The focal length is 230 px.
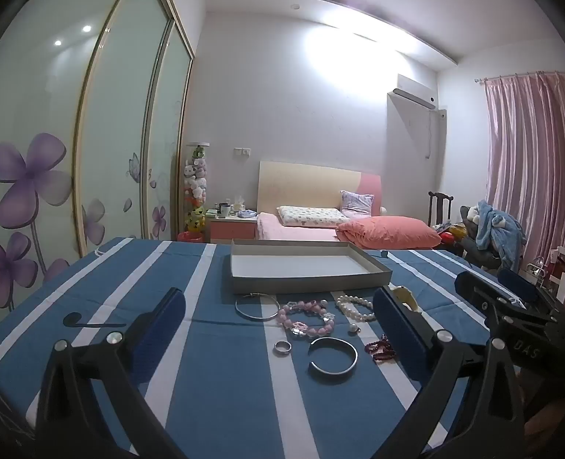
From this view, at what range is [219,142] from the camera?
2220 mm

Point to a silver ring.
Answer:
[283, 347]

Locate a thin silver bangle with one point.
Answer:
(257,307)

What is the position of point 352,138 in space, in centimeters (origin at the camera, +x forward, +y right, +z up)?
(244.3, 83.1, 107.5)

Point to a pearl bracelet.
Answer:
(355, 308)

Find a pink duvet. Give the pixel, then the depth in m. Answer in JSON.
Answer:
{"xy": [388, 234], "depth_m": 1.376}

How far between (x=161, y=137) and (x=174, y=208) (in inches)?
31.57

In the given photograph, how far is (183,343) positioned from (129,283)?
0.192m

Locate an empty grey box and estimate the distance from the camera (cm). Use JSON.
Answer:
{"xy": [307, 284], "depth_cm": 39.0}

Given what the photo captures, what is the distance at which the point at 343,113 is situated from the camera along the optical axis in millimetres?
2355

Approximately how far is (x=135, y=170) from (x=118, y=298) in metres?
1.322

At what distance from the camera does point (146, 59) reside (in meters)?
0.999

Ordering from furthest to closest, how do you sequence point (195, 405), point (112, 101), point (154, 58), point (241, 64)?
point (241, 64), point (154, 58), point (112, 101), point (195, 405)

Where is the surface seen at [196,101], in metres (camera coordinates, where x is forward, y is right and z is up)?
(2.054, -0.939, 1.400)

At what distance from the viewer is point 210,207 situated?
7.753ft

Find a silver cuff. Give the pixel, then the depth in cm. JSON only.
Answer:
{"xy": [333, 357], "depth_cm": 24.4}

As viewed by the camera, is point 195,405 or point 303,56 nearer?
point 195,405

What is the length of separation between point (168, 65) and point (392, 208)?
298.2 centimetres

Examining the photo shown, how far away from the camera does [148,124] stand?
127.9 centimetres

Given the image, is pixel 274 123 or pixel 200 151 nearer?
pixel 200 151

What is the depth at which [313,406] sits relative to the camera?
170mm

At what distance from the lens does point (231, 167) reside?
2.307 meters

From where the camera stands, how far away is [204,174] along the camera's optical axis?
83.67 inches
